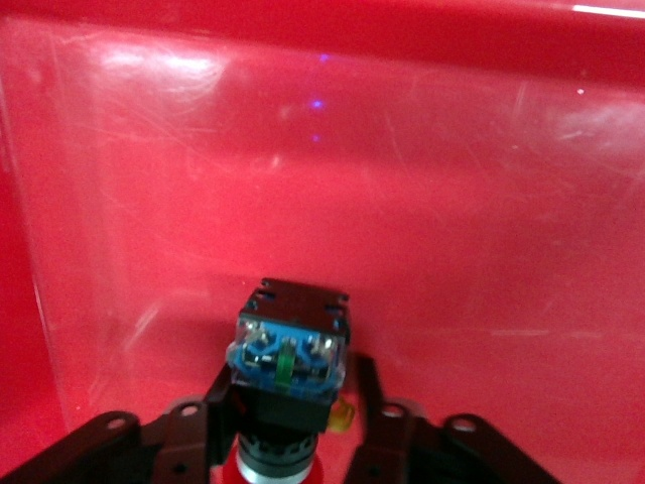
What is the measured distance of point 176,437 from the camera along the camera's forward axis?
0.099 meters

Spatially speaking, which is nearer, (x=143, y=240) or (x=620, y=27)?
(x=620, y=27)

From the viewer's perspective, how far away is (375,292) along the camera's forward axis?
0.143 m

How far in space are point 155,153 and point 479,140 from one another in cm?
10.2

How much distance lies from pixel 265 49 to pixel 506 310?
121 millimetres

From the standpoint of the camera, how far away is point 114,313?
149mm

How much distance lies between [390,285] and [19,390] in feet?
0.480

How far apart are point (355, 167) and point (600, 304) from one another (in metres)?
0.104

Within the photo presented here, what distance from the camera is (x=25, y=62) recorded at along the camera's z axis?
0.114 meters

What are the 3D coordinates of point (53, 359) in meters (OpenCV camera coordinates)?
(-0.110, 0.046, 0.157)

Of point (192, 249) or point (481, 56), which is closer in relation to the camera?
point (481, 56)

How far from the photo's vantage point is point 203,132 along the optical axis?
12.2cm

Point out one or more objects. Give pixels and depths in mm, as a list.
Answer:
- red button (290, 348): 122 mm

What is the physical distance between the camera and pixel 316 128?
121 millimetres

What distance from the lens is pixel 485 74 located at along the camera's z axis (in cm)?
11.2

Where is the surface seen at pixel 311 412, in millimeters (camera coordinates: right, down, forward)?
(-4, 53, 123)

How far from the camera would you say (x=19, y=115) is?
12.0 centimetres
